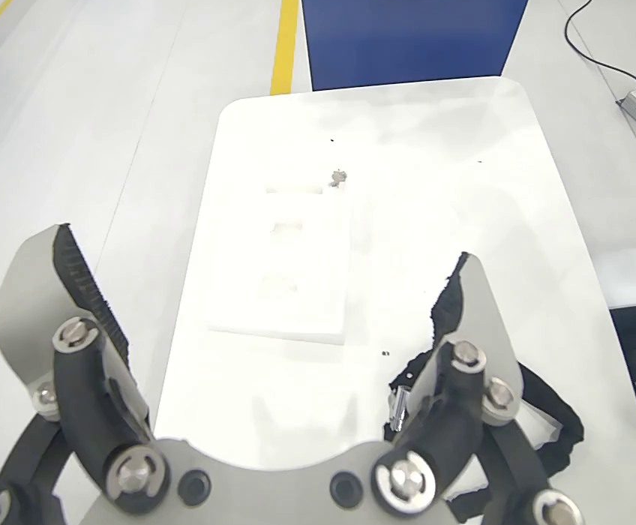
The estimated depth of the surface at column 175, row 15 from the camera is 1.99 m.
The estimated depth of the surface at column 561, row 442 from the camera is 0.43 m.
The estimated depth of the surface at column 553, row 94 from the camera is 1.50 m.
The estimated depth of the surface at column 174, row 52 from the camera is 1.82 m.
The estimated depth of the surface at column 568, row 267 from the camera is 0.53 m.
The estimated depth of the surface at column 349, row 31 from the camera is 0.69 m.
